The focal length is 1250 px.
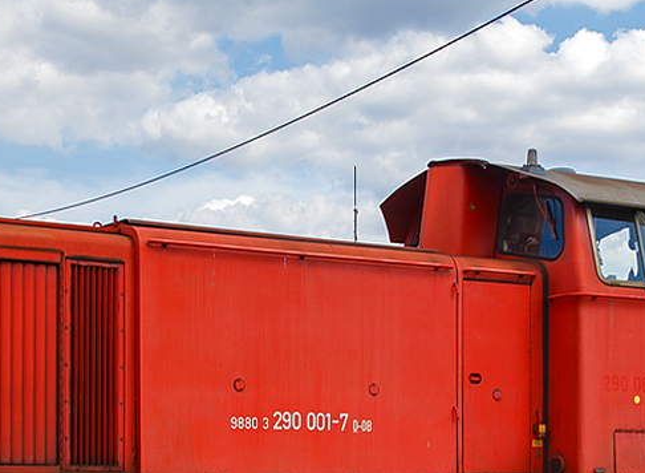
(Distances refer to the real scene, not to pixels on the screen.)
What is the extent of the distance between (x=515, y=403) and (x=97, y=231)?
3544 mm

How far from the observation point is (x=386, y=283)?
926 centimetres

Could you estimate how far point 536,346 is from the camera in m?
9.81

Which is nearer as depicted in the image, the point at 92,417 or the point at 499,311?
the point at 92,417

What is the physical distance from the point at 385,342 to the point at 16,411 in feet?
9.04

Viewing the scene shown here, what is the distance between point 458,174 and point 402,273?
1372 mm

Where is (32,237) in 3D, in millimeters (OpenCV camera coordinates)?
(-1908, 9, 8216)

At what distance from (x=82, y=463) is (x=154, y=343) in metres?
0.93

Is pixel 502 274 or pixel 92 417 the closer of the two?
pixel 92 417

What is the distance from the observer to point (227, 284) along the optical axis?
868cm

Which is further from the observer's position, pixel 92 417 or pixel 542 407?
pixel 542 407

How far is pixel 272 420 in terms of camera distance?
8.71m

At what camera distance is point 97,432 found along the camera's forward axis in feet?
27.0

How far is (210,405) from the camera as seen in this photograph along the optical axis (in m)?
8.47

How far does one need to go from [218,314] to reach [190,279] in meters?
0.31

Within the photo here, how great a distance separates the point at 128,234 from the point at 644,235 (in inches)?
163

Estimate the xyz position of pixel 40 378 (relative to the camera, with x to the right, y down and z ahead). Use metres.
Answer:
(-1.85, 0.93, 8.12)

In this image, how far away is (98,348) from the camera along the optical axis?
8.30m

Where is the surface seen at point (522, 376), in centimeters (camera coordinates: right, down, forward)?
(157, 110, 975)

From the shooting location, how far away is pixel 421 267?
30.8 feet

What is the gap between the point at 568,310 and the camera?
31.5 feet
